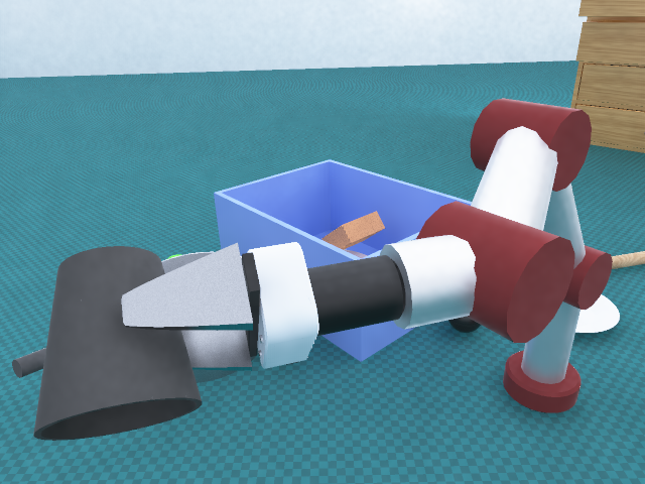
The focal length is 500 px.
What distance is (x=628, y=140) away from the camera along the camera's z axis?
1697 mm

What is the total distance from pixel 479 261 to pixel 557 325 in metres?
0.376

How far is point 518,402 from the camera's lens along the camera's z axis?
67.3cm

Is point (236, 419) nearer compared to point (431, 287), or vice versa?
point (431, 287)

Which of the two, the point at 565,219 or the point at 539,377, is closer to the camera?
the point at 565,219

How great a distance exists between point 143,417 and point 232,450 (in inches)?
13.66

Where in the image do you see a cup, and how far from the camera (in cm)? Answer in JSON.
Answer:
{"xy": [109, 353], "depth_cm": 25.0}

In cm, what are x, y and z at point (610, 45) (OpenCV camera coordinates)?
(90.3, -61.5, 157.4)

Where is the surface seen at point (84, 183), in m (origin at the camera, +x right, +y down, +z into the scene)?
(-0.749, -0.185, 1.576)

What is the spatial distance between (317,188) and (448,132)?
1.073 metres

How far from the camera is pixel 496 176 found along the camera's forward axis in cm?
38.9

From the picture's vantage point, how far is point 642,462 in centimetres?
58.8

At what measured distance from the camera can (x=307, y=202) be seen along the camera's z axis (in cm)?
112.1

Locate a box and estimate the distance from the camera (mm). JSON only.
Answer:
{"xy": [355, 231], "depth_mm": 933}

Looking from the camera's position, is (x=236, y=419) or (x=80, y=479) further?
(x=236, y=419)

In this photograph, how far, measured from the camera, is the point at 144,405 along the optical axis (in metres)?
0.310

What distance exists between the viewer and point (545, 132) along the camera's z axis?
0.427 m

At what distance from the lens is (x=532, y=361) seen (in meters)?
0.660

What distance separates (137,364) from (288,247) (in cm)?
10.0
